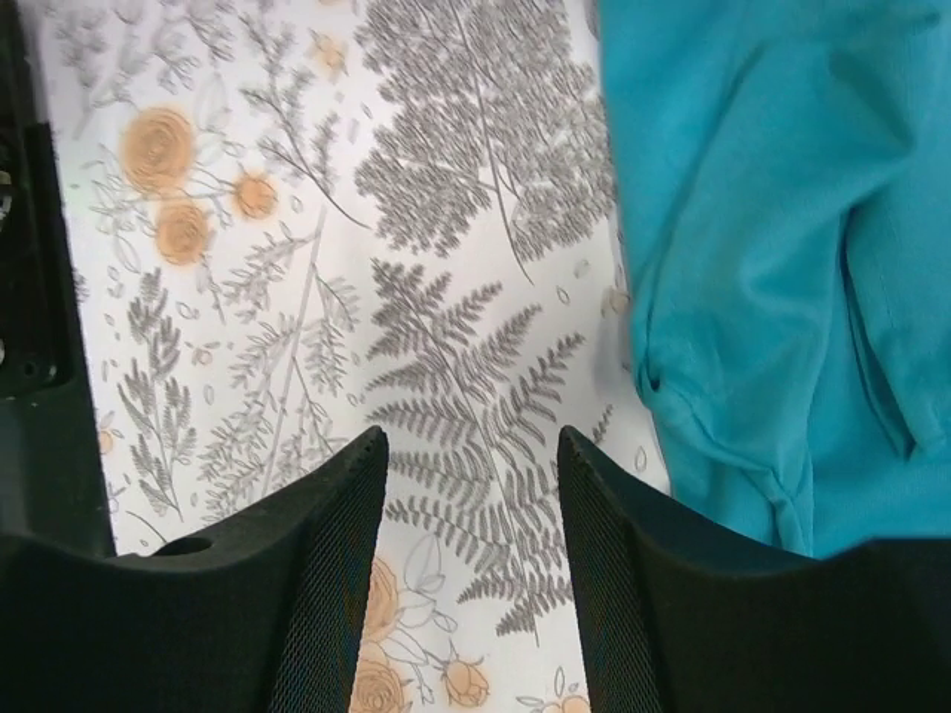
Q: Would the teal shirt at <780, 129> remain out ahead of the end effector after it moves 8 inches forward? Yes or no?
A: No
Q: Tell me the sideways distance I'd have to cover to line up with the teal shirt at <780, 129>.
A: I'd say 3.8 inches to the right.
